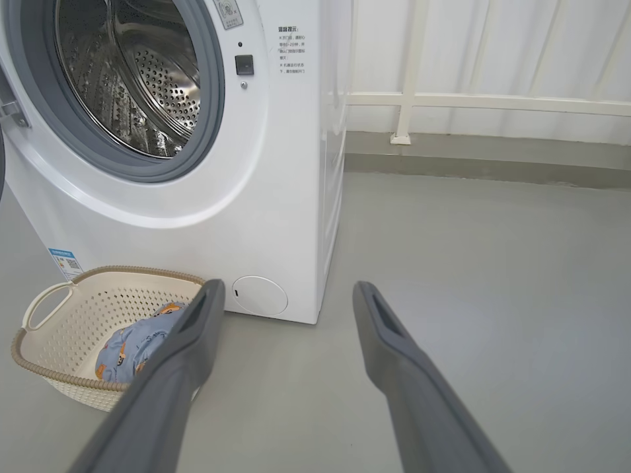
Q1. Work out how far pixel 411,192 is from the camera's viewpoint. Answer in inches. Return JSON.
A1. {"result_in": 42.0}

Q2. Which of pixel 215,426 and pixel 530,34 is at the greater distance from the camera? Return JSON.
A2. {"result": "pixel 530,34"}

Q3. Please verify whether the lens is less than 60in from pixel 629,37. Return JSON.
A3. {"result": true}

Q4. From the camera, how far is pixel 505,165 (inches)? Return JSON.
A4. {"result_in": 43.5}

Q5. Can you tell how far pixel 330,95 is from the camera (inches)? Return JSON.
A5. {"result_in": 17.0}

Q6. Need depth of pixel 563,254 from the camera. Answer in inches. Return JSON.
A6. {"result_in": 32.3}

Q7. How long would a straight line from pixel 530,34 to pixel 505,165 be (inches)? Return JSON.
A7. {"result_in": 15.1}

